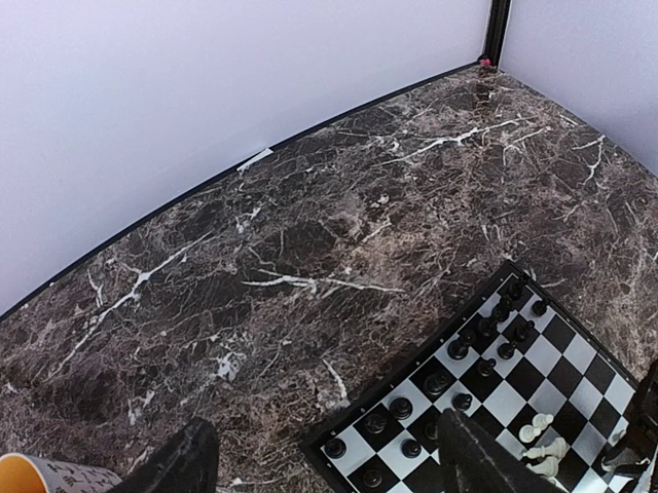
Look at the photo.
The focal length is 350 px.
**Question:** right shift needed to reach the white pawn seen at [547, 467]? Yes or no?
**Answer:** yes

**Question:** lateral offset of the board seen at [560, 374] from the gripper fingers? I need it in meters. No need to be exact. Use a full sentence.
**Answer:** Centering the tool tip on the board seen at [560, 374] calls for a sideways translation of 0.22 meters right.

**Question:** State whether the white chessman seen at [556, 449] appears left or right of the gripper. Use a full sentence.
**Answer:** In the photo, the white chessman seen at [556, 449] is found to the right of the gripper.

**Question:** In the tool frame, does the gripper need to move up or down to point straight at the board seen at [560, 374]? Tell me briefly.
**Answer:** It's down.

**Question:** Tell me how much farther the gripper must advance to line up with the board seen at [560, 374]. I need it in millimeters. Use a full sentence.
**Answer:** In the pointing direction, the distance still to close between the jaws and the board seen at [560, 374] is 132 millimeters.

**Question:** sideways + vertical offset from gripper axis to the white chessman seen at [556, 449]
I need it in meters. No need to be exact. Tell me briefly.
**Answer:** It's 0.20 meters right and 0.15 meters down.

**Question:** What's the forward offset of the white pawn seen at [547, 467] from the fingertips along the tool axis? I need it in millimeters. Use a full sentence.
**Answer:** Counting only the direction the gripper points, the white pawn seen at [547, 467] is ahead of the jaw tips by 55 millimeters.

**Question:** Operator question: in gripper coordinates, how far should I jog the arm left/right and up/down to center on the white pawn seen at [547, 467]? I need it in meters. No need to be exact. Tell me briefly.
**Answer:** It's 0.18 meters right and 0.16 meters down.

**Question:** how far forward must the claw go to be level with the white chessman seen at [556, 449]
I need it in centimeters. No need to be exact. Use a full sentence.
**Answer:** The approach depth from the fingertips to the white chessman seen at [556, 449] is about 7 centimeters.

